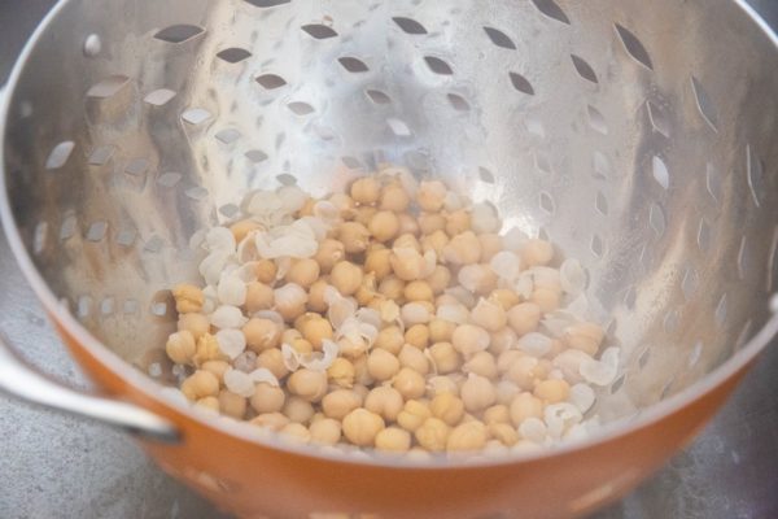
[request] camera to the pile of chickpeas distance pls
Report lengths in metres.
[reply] 0.483 meters
[request] Could you tell me how long the pile of chickpeas is in the real world, in metres?
[reply] 0.135 meters
